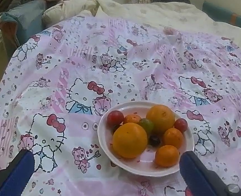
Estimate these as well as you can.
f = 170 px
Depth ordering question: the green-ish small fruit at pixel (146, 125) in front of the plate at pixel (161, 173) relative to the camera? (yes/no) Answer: no
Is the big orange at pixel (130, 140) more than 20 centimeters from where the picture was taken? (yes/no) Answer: yes
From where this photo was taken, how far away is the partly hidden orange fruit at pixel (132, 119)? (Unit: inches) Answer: approximately 13.7 inches
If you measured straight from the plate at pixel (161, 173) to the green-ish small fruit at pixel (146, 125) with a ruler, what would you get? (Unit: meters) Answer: approximately 0.098 meters
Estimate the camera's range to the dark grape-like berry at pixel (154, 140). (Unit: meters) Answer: approximately 0.332 meters
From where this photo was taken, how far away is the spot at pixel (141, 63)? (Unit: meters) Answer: approximately 0.568 meters
